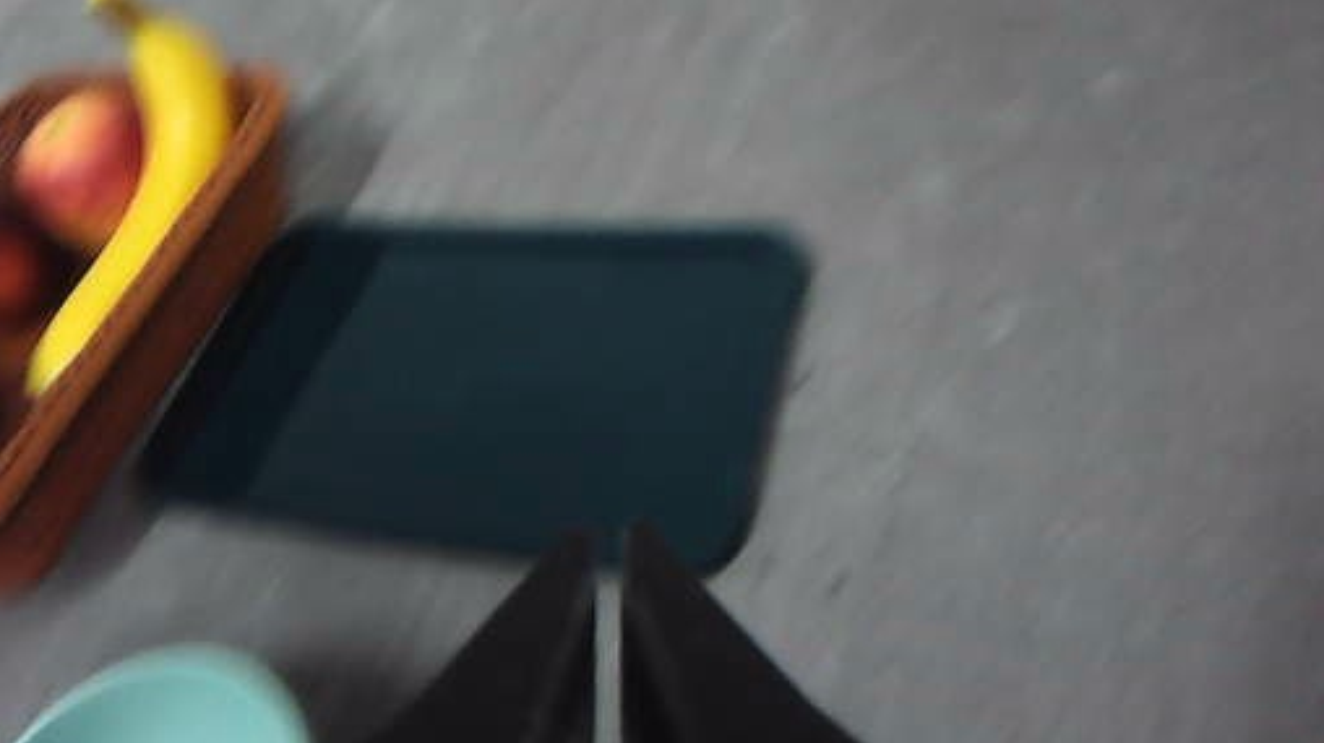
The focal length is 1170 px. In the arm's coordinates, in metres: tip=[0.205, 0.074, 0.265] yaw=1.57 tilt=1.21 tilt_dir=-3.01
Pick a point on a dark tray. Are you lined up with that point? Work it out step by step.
Dark tray: at (491, 379)
Going straight down, the gripper lands: below the image
Error right in the image ≈ -0.125 m
Error up in the image ≈ 0.252 m
Image right, in the arm's axes = (cos(yaw), sin(yaw)) = (cos(1.57), sin(1.57)) = (0.001, 1.000)
Image up, in the arm's axes = (-sin(yaw), cos(yaw)) = (-1.000, 0.001)
Move = error right × image right + error up × image up = -0.125 × (0.001, 1.000) + 0.252 × (-1.000, 0.001) = (-0.252, -0.125) m
New position = tip + move = (0.205, 0.074) + (-0.252, -0.125) = (-0.047, -0.051) m
Length of the move = √((-0.252)² + (-0.125)²) = 0.281 m
Lined up (within 0.02 m)? 0.281 ≥ 0.02, so no
